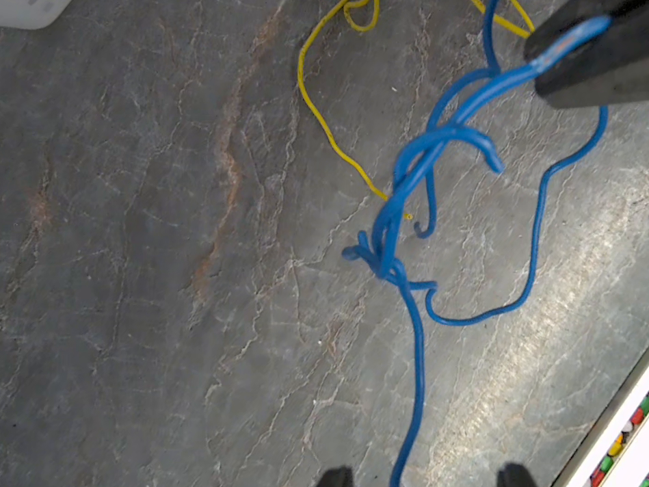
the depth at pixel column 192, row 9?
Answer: Pixel column 192, row 9 sits about 0.293 m away.
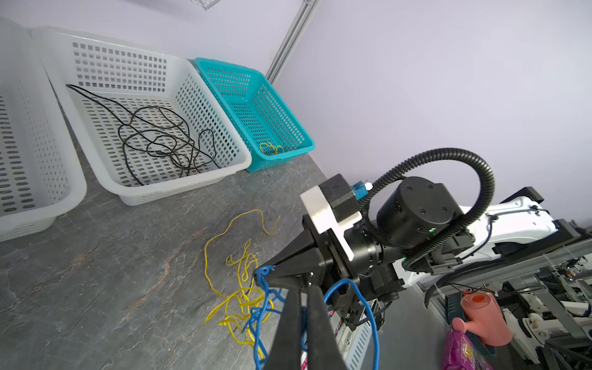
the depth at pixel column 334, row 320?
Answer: Pixel column 334, row 320 sits about 0.497 m away.
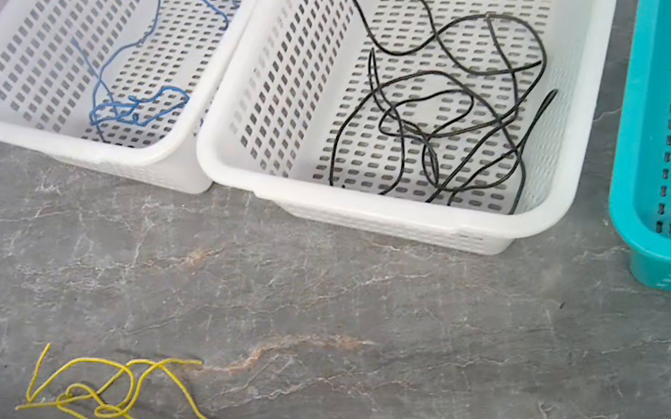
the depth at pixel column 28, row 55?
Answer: Pixel column 28, row 55 sits about 0.564 m away.
